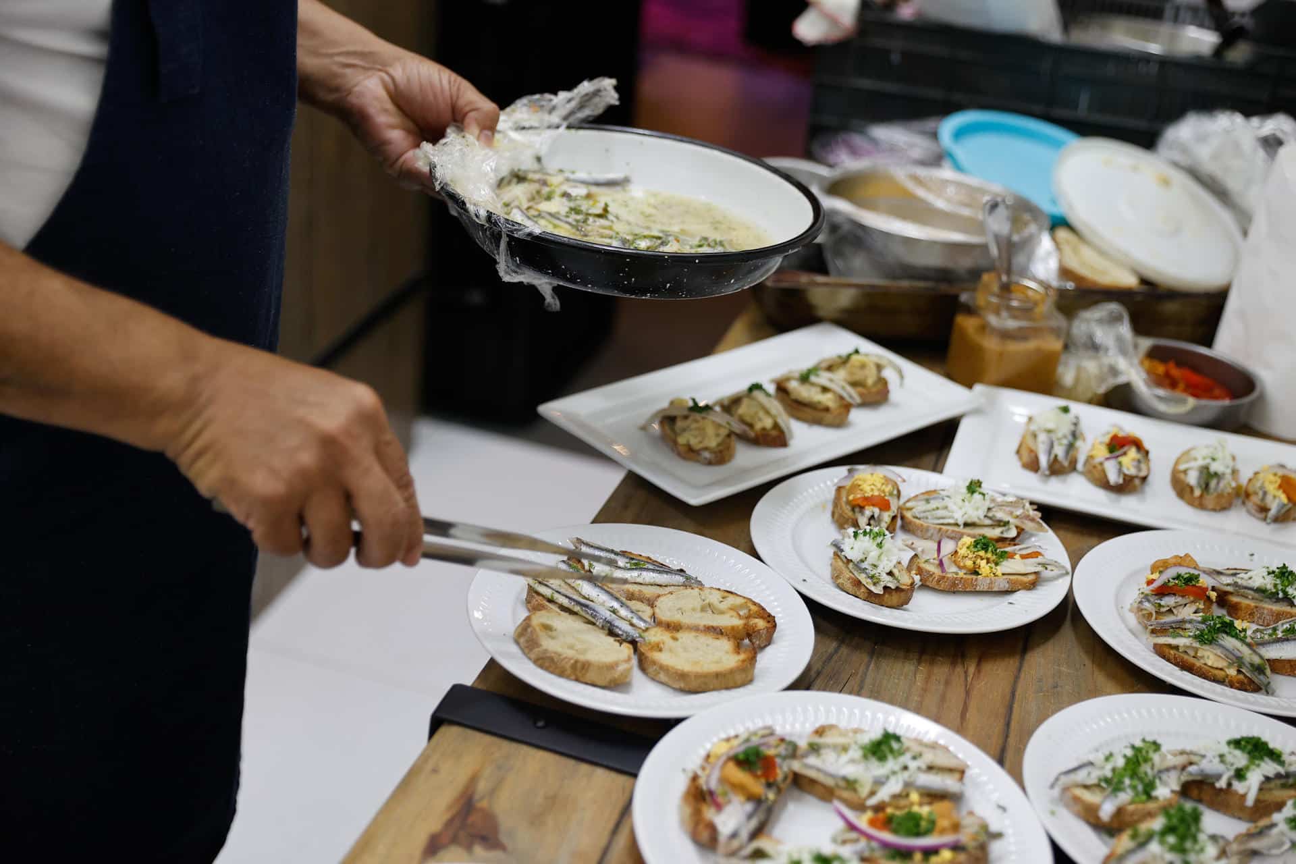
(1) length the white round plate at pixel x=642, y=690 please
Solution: 23 cm
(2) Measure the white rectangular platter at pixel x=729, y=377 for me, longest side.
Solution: 34 cm
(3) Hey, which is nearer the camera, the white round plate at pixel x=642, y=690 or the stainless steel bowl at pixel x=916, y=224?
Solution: the white round plate
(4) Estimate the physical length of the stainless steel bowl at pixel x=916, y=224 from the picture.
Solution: 20 cm
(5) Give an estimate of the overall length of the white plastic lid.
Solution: 21 cm
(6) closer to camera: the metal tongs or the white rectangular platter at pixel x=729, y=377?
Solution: the metal tongs
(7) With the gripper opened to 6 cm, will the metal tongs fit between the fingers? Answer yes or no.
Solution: yes
